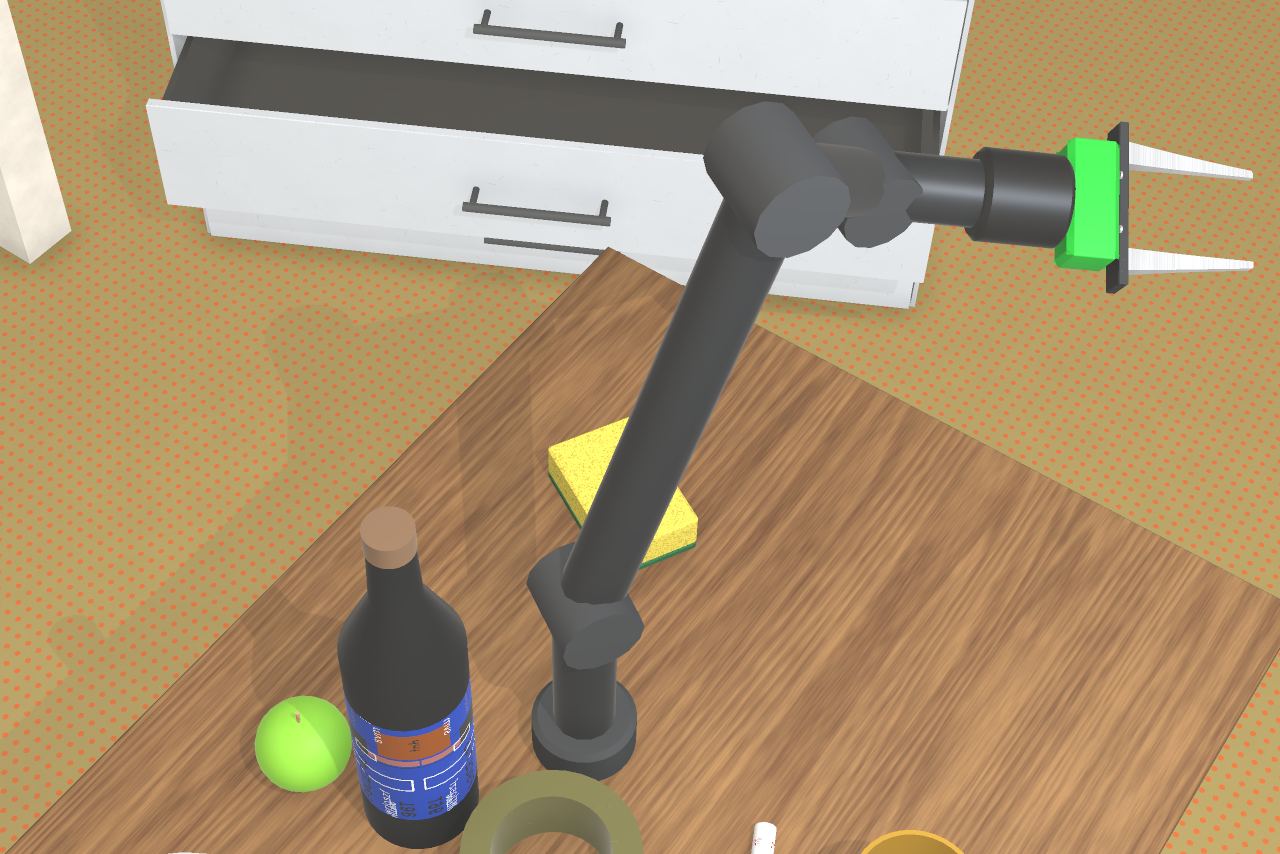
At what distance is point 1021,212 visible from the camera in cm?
117.8

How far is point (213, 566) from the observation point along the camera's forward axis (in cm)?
223.8

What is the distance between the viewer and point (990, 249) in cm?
257.7

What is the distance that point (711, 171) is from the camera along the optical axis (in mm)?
1005

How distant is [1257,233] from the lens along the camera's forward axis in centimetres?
260.7

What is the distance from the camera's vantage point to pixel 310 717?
128.8cm

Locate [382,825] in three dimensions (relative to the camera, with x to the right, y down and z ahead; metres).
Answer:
(-0.165, 0.256, 1.284)

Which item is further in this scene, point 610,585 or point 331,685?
point 331,685

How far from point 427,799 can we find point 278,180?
47.42 inches

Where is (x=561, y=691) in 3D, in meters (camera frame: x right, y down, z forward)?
(-0.050, 0.168, 1.273)

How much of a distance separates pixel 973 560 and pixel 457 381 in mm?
1082

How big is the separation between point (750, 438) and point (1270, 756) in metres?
0.907

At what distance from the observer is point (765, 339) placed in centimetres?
157.8

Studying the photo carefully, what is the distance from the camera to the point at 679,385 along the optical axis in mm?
1071

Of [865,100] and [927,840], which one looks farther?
[865,100]

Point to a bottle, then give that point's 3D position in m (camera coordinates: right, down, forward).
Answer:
[408, 694], at (-0.133, 0.154, 1.149)

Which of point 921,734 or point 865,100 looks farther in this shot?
point 865,100

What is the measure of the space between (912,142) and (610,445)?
1106mm
